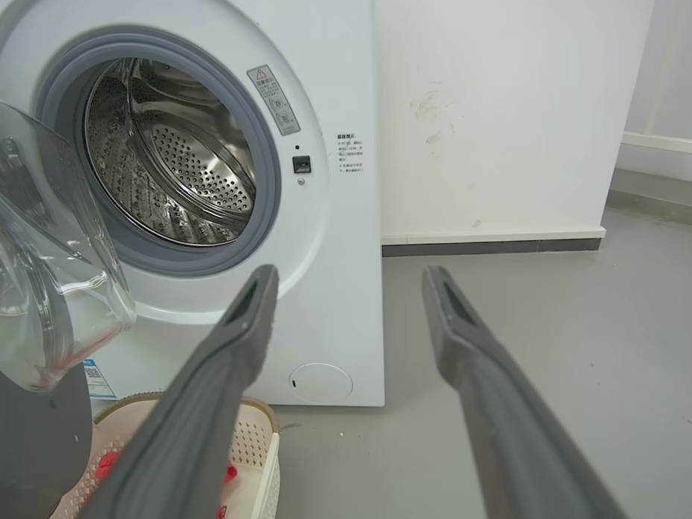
Input: Am I right that the surface at (551, 229) is closer to the camera than the surface at (232, 82), or not? Answer yes or no.
Output: no
Input: what depth is the surface at (675, 139) at
Tell me briefly.
Output: It's roughly 131.9 cm from the lens.
Input: Now find how far the surface at (551, 229) is from the surface at (444, 220). Tell me briefly.
Output: Roughly 32.6 cm in a straight line.
Input: hey which is further back, the surface at (161, 207) or the surface at (444, 220)
Tell me briefly.
Output: Looks like the surface at (444, 220).
Input: How far does the camera sit from the surface at (593, 32)? Tell me briefly.
Output: About 85.4 cm.
Input: The surface at (345, 204) is how far from the camera? Tell me briefly.
Output: I'd estimate 47.6 cm.
